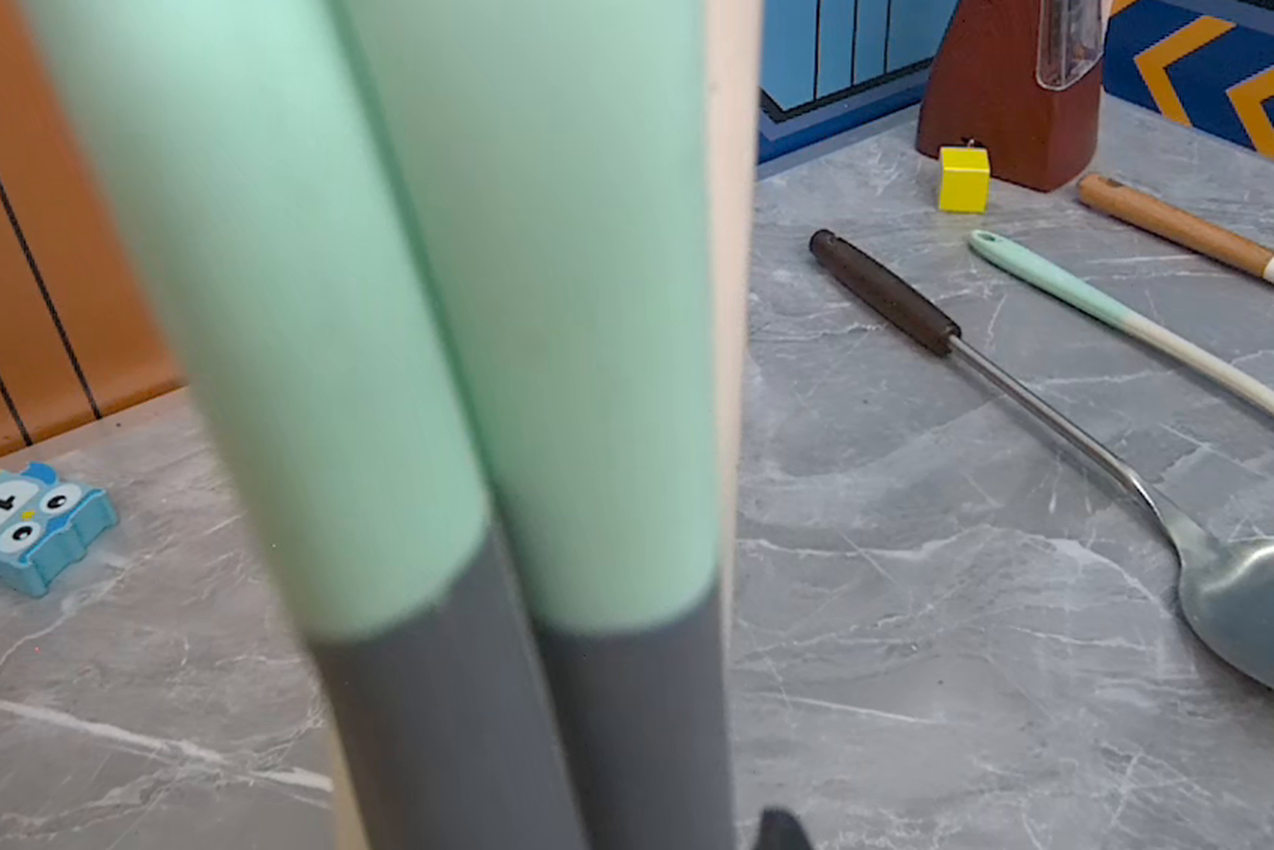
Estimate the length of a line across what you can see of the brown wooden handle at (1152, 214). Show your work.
Actual size ≈ 11.7 cm
Edge pixels: (1081, 184), (1267, 263)
Size in the image = √((1267 - 1081)² + (263 - 184)²) = 202 px
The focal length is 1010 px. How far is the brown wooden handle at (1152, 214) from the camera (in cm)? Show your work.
Depth = focal length × actual size / size in the image = 1010 × 11.7 / 202 = 58.5 cm
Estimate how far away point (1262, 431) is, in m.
0.490
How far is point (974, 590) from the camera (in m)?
0.425
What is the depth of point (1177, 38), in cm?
81.5
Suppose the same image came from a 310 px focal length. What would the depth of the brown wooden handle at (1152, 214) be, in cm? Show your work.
Depth = focal length × actual size / size in the image = 310 × 11.7 / 202 = 18.0 cm
